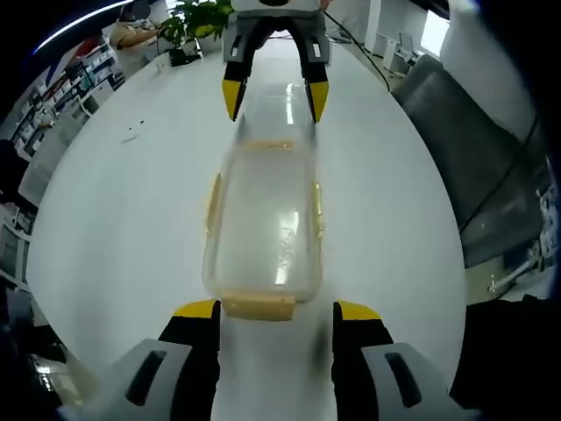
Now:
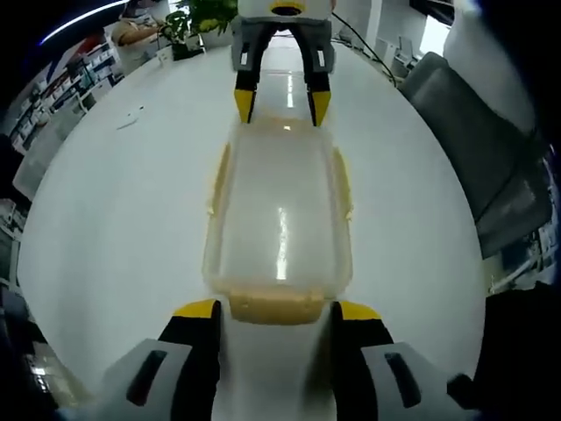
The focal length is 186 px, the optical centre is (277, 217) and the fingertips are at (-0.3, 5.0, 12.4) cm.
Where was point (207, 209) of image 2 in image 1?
[204, 226]
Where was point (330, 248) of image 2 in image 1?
[307, 258]
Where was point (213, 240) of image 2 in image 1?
[210, 251]
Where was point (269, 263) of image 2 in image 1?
[260, 270]
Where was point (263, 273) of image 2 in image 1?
[255, 278]
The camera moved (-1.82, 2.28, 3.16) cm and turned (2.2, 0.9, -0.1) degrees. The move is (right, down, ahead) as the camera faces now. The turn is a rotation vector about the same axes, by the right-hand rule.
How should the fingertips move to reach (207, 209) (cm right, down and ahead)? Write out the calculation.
Same point in image 1: (204, 226)
Lens distortion: too large to triangulate
Depth ≈ 15.9 cm
Right of the camera ≈ -6.3 cm
Down from the camera ≈ -0.8 cm
From the fingertips = (right, down, depth) - fingertips = (-6.3, -0.8, 15.9) - (-0.3, 5.0, 12.4) = (-6.0, -5.8, 3.5) cm
If I closed now, would that point be between the fingertips? no
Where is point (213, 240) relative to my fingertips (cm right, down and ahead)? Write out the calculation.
Same point in image 1: (210, 251)
Lens distortion: small
With the camera's turn undone = (210, 251) rotated by (-2.2, -0.9, 0.1) degrees = (206, 259)
Disparity in y = 259 - 240 = 19 px
Pixels from centre = 259 - 217 = 42 px
Depth = (focal length * move down - pixels from centre * move ahead) / disparity = (186 * 2.28 - 42 * 3.16) / 19 = (424.08 - 132.72) / 19 = 291.36 / 19 = 15.3 cm
Right of the camera ≈ -5.5 cm
Down from the camera ≈ 2.0 cm
From the fingertips = (right, down, depth) - fingertips = (-5.5, 2.0, 15.3) - (-0.3, 5.0, 12.4) = (-5.2, -3.0, 2.9) cm
If I closed now, would that point be between the fingertips? no
